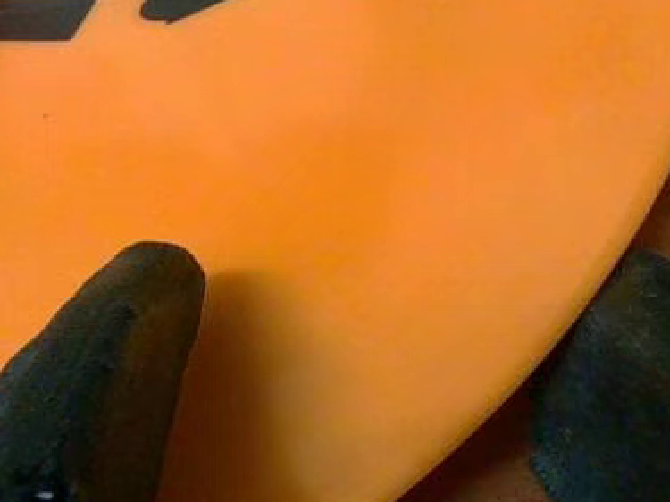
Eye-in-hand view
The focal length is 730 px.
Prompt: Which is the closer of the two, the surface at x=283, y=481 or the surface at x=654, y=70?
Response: Depth-wise, of the surface at x=283, y=481 and the surface at x=654, y=70, the nearer is the surface at x=283, y=481.

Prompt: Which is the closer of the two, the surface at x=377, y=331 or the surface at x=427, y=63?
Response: Depth-wise, of the surface at x=377, y=331 and the surface at x=427, y=63, the nearer is the surface at x=377, y=331.

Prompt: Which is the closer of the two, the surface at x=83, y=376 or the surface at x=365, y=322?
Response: Depth-wise, of the surface at x=83, y=376 and the surface at x=365, y=322, the nearer is the surface at x=83, y=376.

